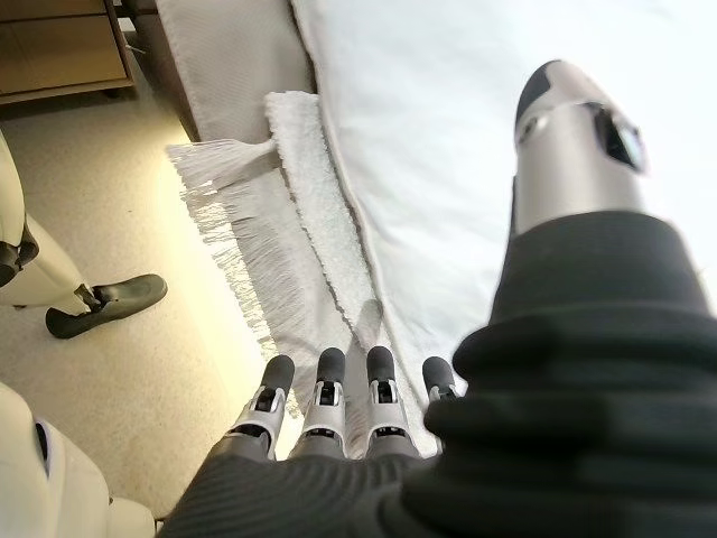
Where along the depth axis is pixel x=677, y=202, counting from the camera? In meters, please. 0.314
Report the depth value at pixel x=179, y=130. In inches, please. 33.5
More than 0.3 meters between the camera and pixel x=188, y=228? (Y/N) Y
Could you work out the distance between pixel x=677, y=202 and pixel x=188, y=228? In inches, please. 30.0
